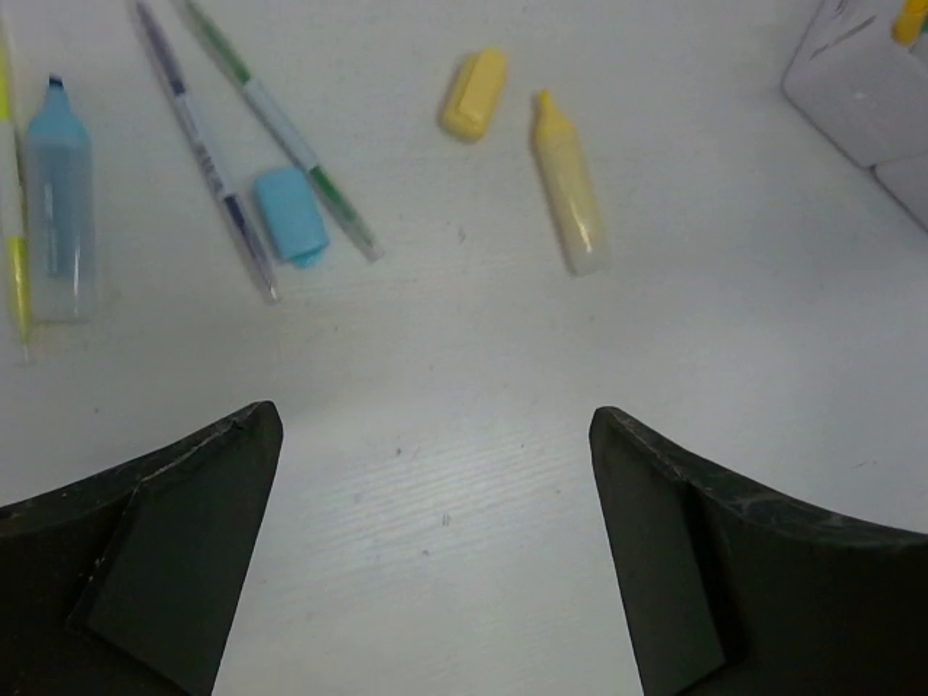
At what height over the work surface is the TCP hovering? Approximately 0.141 m
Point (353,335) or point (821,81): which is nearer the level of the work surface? Point (353,335)
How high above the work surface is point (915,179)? Approximately 0.022 m
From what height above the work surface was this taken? Approximately 0.285 m
